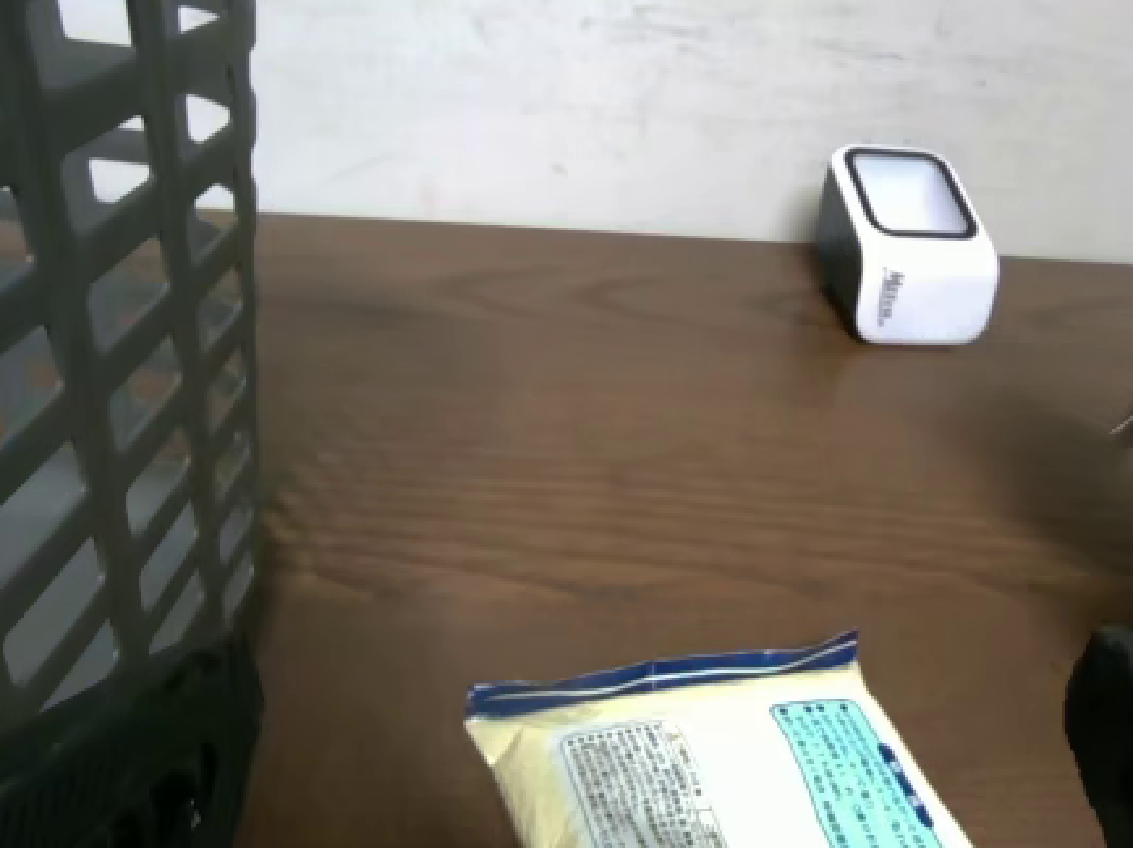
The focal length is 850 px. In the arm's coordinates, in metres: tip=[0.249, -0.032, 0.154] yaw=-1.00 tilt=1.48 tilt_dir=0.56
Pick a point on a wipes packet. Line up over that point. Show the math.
Wipes packet: pixel (707, 752)
Spot straight below the gripper: below the image
Error right in the image ~ 0.037 m
Error up in the image ~ 0.108 m
Image right, in the arm's axes = (cos(yaw), sin(yaw)) = (cos(-1.00), sin(-1.00)) = (0.540, -0.841)
Image up, in the arm's axes = (-sin(yaw), cos(yaw)) = (0.841, 0.540)
Move = error right * image right + error up * image up = 0.037 * (0.540, -0.841) + 0.108 * (0.841, 0.540) = (0.111, 0.027) m
Target = tip + move = (0.249, -0.032) + (0.111, 0.027) = (0.360, -0.005) m
Distance to move = sqrt(0.111**2 + 0.027**2) = 0.114 m
Lined up to begin with (within 0.02 m)? 0.114 >= 0.02, so no
